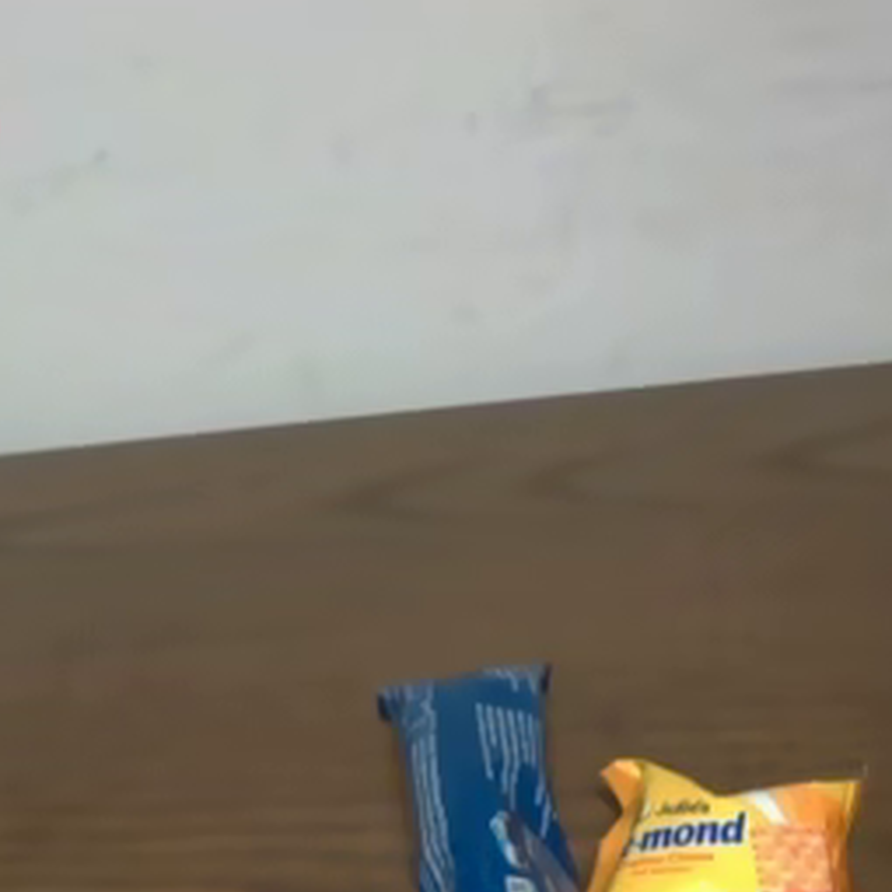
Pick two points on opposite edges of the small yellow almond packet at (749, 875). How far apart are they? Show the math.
Physical span ≈ 6.2 cm
Endpoints: (596, 863), (850, 884)
Span in the image = √((850 - 596)² + (884 - 863)²) = 255 px
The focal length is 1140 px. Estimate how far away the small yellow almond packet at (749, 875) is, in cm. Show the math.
Distance = focal length × physical span / span in the image = 1140 × 6.2 / 255 = 27.7 cm
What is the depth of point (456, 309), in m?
0.593
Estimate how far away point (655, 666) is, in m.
0.398
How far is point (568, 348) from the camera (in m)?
0.603
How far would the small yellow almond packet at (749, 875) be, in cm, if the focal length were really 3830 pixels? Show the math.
Distance = focal length × physical span / span in the image = 3830 × 6.2 / 255 = 93.1 cm
